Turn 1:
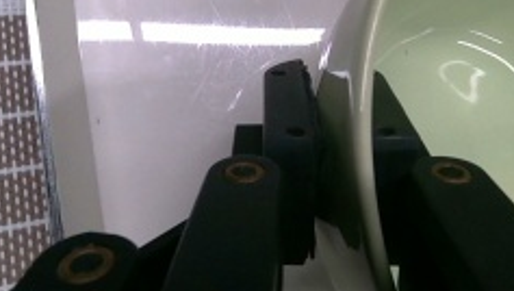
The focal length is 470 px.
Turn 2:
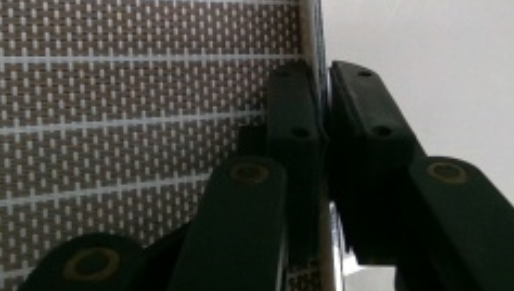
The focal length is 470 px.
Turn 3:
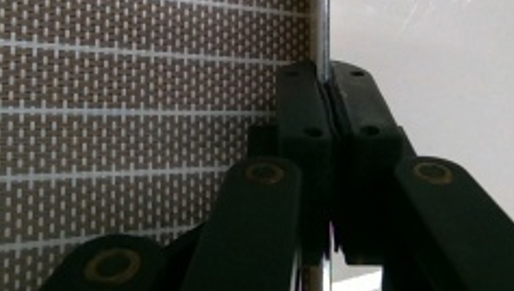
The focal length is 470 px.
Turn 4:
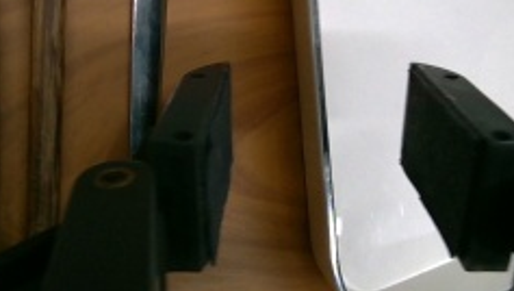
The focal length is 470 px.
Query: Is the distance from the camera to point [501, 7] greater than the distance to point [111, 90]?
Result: Yes
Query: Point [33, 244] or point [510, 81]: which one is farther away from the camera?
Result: Point [510, 81]
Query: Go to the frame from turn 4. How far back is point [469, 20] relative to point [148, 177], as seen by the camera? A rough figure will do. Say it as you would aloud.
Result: Ten centimetres
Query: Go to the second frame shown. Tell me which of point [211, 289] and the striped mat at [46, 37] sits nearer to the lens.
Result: Point [211, 289]
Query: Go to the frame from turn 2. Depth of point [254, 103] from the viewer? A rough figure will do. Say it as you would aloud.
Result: Eleven centimetres
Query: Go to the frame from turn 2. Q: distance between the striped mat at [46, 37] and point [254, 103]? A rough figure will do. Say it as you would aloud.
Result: Four centimetres
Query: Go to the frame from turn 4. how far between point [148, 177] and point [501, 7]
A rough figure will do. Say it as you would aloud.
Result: Seventeen centimetres
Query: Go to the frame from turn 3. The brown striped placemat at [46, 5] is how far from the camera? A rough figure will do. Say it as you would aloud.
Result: Nine centimetres
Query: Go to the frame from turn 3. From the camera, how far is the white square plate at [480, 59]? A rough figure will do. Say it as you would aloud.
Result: Fourteen centimetres
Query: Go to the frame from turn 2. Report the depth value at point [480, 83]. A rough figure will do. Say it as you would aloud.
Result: Thirteen centimetres
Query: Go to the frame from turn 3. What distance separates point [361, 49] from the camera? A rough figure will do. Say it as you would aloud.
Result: Twelve centimetres
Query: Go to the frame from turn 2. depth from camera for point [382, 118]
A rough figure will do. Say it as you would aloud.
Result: Eight centimetres
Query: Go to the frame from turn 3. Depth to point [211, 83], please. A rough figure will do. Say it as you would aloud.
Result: Eleven centimetres
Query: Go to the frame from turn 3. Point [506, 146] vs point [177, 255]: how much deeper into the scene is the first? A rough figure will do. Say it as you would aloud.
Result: Nine centimetres
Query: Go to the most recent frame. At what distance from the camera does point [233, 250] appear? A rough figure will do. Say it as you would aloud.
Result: Twelve centimetres
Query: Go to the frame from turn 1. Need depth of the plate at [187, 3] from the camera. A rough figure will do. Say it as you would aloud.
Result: Twelve centimetres
